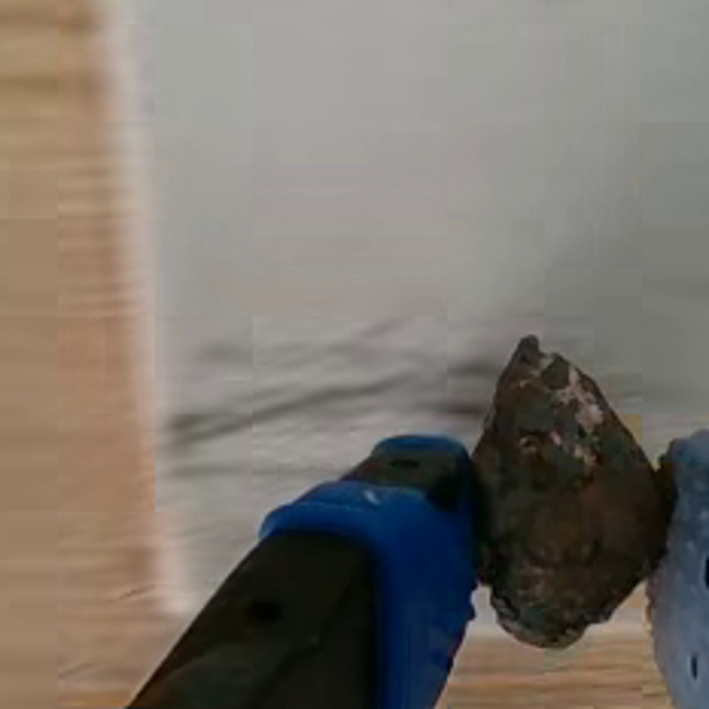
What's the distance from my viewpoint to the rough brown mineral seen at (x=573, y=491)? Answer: 124mm
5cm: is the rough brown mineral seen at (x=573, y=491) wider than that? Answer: No
